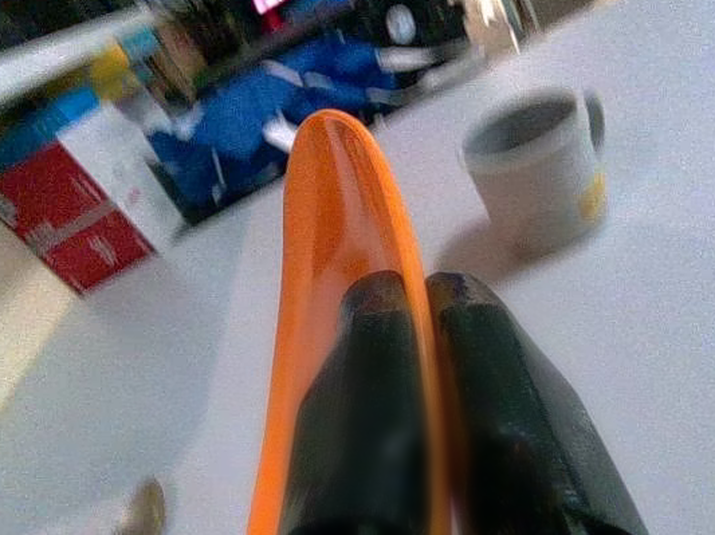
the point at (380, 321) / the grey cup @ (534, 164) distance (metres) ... 0.26
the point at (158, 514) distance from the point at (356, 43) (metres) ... 0.73
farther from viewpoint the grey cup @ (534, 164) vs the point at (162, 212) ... point at (162, 212)
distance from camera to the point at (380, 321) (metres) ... 0.07
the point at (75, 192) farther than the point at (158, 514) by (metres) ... 0.42
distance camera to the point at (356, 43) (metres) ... 0.86
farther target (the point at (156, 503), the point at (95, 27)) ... point at (95, 27)
